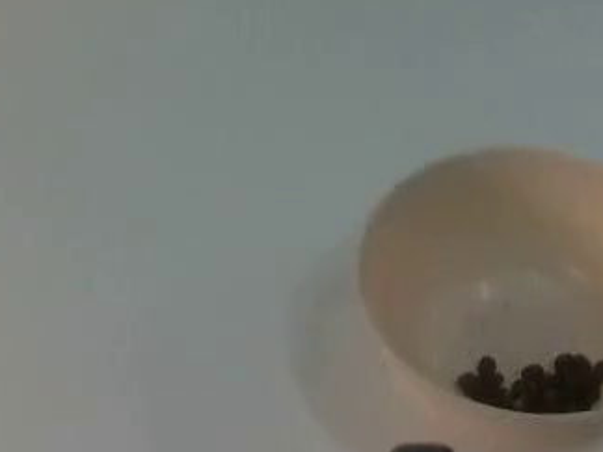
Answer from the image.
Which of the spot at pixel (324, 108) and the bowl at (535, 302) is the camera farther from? The spot at pixel (324, 108) is further.
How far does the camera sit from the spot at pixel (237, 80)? Maybe 66.6 cm.
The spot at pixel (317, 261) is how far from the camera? Somewhere near 56.8 cm.
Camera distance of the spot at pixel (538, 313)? Estimated at 53.3 cm.
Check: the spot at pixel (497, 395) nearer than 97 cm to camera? Yes.
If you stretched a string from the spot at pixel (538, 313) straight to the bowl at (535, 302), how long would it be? I get 0.6 cm.
